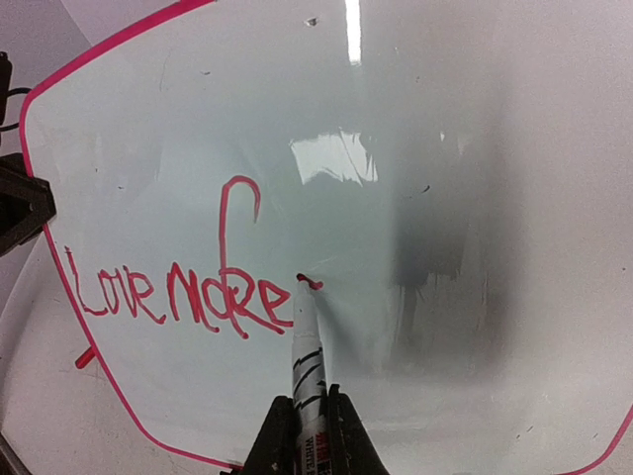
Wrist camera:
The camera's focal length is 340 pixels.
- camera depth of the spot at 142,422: 22 centimeters
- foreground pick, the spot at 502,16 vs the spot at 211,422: The spot at 502,16
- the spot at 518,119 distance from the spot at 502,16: 3 centimeters
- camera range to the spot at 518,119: 9 centimeters
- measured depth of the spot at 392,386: 14 centimeters
